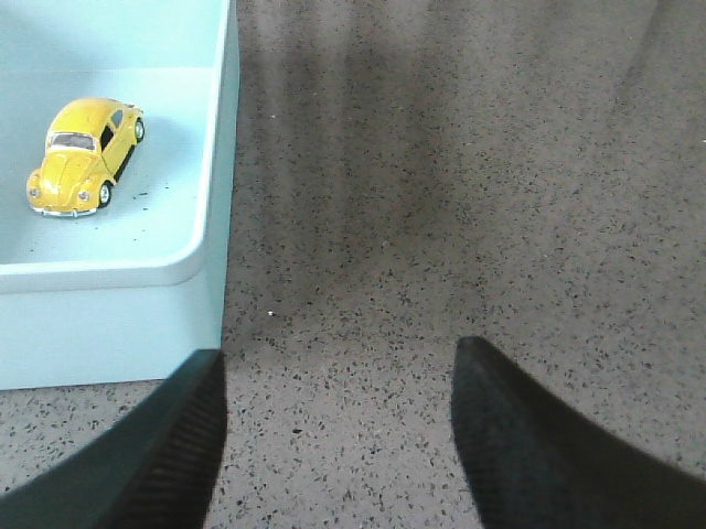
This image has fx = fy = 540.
In terms of distance to the camera, between the spot at pixel (169, 108) and the spot at pixel (255, 430) the larger belongs to the spot at pixel (169, 108).
Ranking the spot at pixel (322, 300) and the spot at pixel (545, 57) by depth, the farther comes out as the spot at pixel (545, 57).
The spot at pixel (578, 288) lies at roughly 13 inches from the camera.
